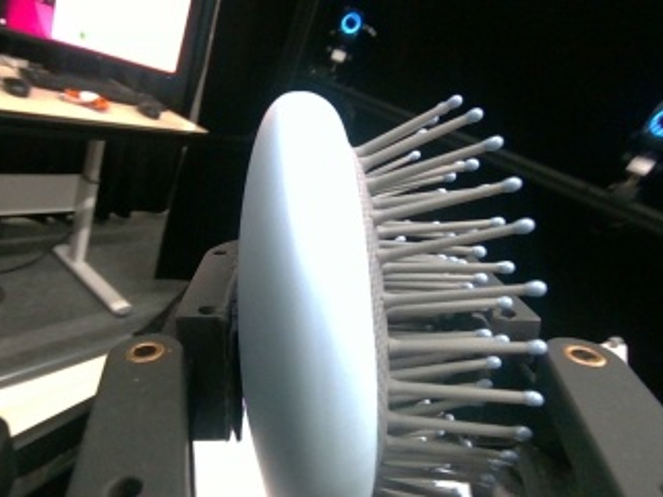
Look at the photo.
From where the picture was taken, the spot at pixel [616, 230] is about 112.8 centimetres away.
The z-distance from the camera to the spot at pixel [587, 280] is 117.7 centimetres.
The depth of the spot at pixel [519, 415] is 7.6 centimetres.
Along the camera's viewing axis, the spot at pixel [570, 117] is 115.8 centimetres out.
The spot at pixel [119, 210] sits 219.3 centimetres from the camera.
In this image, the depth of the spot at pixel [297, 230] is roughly 6.5 centimetres.
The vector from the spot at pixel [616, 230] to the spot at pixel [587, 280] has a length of 13.8 centimetres.
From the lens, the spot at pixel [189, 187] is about 155.3 centimetres away.
